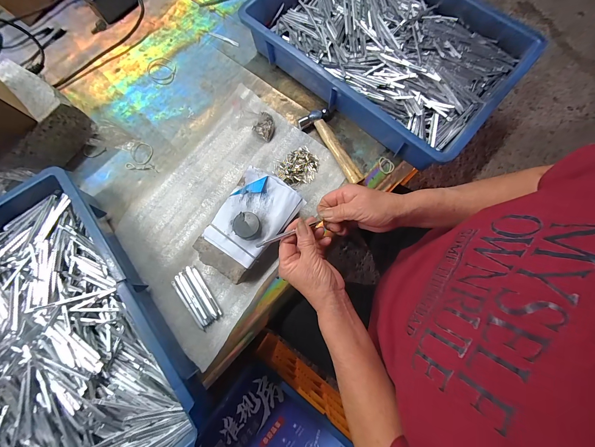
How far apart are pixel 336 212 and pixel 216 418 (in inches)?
22.63

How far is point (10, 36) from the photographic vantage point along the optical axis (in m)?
0.503

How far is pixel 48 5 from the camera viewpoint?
0.511 m

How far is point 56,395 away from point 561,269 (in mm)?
532

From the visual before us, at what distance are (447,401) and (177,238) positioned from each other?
1.288ft

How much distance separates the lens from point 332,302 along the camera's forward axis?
0.301 m

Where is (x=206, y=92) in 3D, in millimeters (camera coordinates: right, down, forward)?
(-175, -249, 485)

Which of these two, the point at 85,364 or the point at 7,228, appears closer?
the point at 85,364

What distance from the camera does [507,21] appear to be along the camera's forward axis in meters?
0.411

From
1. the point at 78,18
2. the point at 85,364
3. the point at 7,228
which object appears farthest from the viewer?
the point at 78,18

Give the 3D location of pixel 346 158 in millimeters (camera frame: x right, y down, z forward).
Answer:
(84, -111, 434)

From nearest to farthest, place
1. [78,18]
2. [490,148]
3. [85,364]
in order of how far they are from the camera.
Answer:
[85,364], [78,18], [490,148]

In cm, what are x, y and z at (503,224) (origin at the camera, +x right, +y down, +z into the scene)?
(19.3, 0.1, 23.7)

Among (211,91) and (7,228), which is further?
(211,91)

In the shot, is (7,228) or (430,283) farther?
(7,228)

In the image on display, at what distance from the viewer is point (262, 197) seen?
15.42 inches

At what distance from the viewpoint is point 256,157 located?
452 mm

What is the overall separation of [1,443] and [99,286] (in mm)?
191

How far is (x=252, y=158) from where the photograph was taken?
45.0 cm

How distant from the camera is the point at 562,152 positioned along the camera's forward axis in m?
0.937

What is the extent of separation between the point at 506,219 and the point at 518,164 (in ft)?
3.181

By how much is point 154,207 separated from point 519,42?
65.7cm

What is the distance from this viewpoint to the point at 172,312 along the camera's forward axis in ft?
1.281
